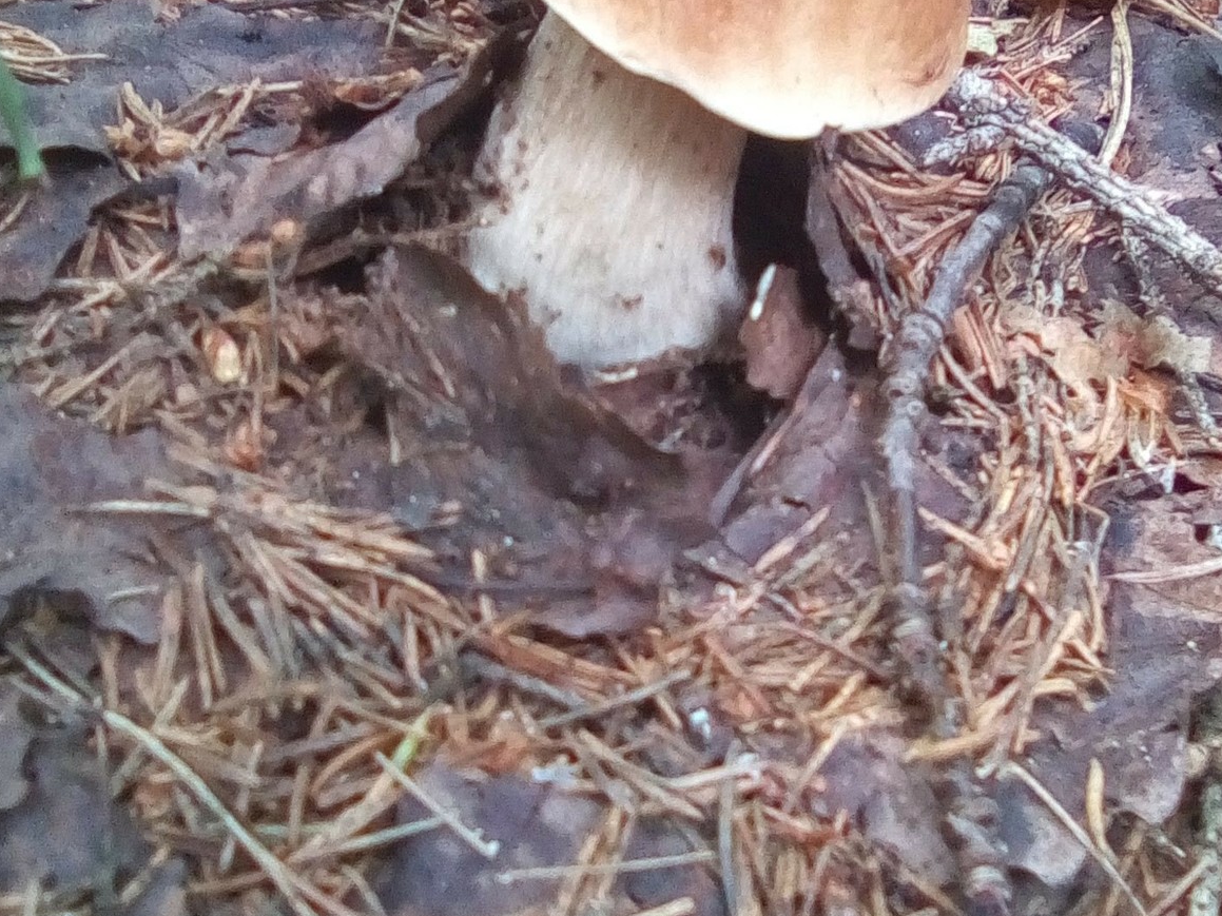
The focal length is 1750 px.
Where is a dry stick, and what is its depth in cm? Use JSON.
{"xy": [912, 415], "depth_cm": 25.4}
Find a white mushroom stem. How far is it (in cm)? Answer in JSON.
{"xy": [606, 209], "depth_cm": 25.5}
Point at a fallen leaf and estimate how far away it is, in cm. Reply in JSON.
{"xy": [511, 456], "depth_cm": 23.6}
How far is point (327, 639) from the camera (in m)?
0.216
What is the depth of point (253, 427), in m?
0.234
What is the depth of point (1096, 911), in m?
0.218
